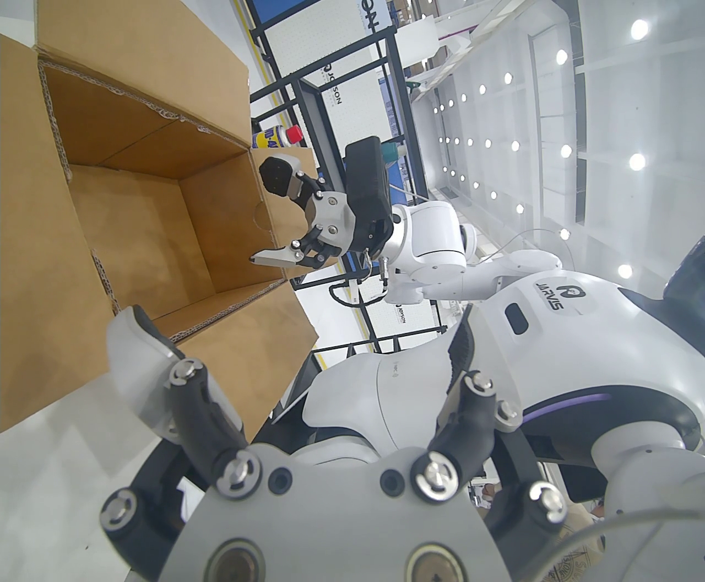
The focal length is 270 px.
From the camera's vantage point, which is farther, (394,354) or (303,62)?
(303,62)

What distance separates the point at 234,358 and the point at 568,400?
0.390m

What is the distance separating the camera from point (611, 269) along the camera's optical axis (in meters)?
3.867

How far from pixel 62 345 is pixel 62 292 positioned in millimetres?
32

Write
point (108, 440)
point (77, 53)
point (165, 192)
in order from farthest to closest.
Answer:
point (165, 192) → point (108, 440) → point (77, 53)

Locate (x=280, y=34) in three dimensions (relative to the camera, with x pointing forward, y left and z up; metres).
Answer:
(2.349, 0.534, 2.469)

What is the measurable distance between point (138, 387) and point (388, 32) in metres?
1.084

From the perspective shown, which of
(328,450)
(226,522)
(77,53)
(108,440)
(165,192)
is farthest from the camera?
(328,450)

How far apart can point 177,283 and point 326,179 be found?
0.770 meters

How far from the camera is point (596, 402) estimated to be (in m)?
0.285

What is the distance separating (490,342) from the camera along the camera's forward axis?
9.9 centimetres

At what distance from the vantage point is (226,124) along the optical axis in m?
0.355

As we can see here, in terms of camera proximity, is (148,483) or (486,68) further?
(486,68)

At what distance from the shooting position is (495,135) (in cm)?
489.7

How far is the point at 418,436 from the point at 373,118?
9.889 ft

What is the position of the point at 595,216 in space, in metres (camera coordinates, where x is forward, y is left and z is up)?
(3.913, -4.089, 1.251)

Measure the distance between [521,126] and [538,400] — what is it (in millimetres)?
5808

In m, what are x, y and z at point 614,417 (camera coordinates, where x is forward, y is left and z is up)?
(0.276, -0.317, -0.139)

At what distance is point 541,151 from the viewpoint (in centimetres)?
417.8

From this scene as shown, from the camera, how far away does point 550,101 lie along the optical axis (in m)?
3.825

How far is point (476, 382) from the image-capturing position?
0.079 meters

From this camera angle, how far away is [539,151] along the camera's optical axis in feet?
13.752

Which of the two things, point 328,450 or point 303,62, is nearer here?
point 328,450
